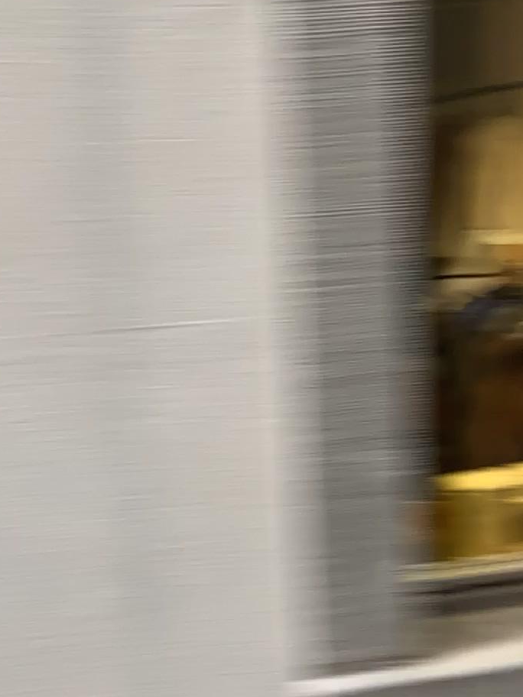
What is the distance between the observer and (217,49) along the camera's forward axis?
1403mm

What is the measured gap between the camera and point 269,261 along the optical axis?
4.79ft

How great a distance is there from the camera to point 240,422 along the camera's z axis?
149 centimetres

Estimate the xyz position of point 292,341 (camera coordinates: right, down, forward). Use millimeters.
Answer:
(38, -8, 1491)

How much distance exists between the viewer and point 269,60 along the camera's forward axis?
142 cm

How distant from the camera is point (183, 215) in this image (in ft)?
4.66

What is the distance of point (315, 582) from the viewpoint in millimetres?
1560

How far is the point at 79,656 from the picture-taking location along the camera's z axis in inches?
58.4

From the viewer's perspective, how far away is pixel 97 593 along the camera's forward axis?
1.48 m

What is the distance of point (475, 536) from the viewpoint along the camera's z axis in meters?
1.82
